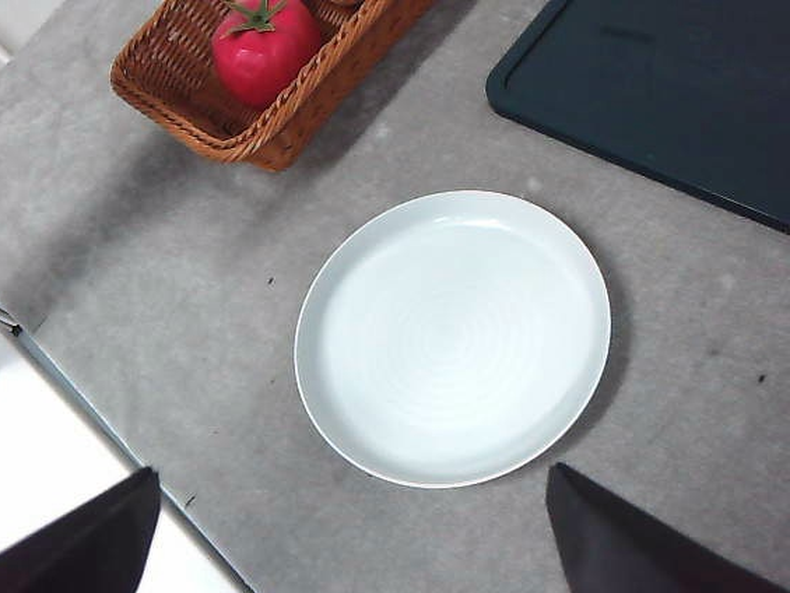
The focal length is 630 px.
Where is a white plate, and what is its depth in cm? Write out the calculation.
Position in the image: (452, 332)
Edge pixels: (295, 339), (608, 339)
Size in pixels = 608 - 295 = 313 px
Physical size ~ 18.4 cm
Depth = focal length * physical size / size in pixels = 630 * 18.4 / 313 = 37.0 cm
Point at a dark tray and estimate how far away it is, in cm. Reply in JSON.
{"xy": [670, 90], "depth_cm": 38.3}
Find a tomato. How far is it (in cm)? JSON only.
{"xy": [263, 42], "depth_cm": 43.9}
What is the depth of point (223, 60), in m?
0.455
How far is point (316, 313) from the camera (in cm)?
40.8
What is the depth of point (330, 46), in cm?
42.3
